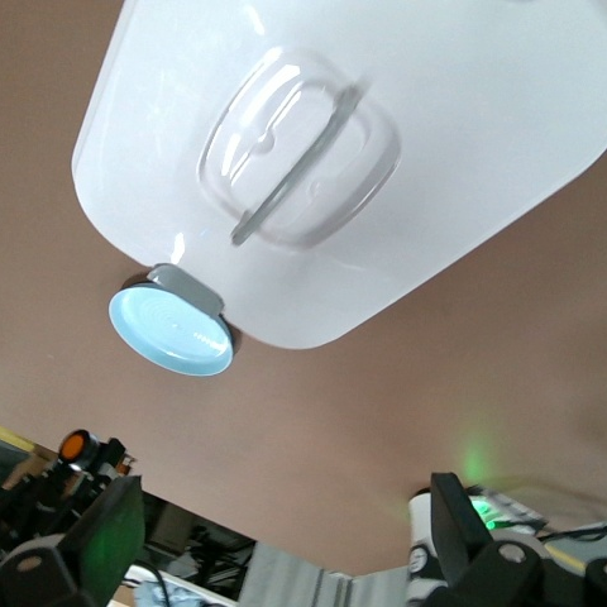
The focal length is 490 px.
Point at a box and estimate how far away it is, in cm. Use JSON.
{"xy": [417, 141], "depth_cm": 26.5}
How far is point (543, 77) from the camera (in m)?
0.23
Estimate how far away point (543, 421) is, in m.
0.66
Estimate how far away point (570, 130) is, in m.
0.24
